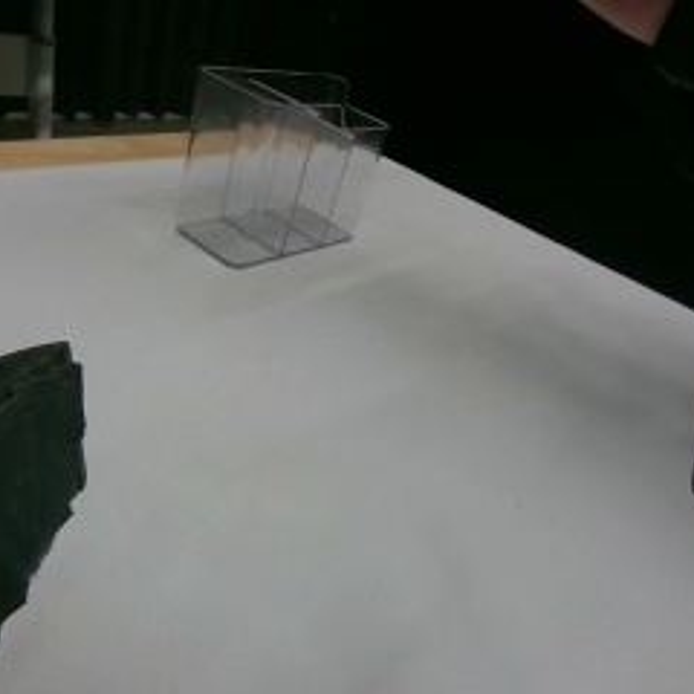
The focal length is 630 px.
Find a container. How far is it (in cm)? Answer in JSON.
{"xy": [279, 163], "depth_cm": 36.3}
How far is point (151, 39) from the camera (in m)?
2.26
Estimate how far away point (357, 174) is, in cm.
43.0
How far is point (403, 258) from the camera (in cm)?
47.1
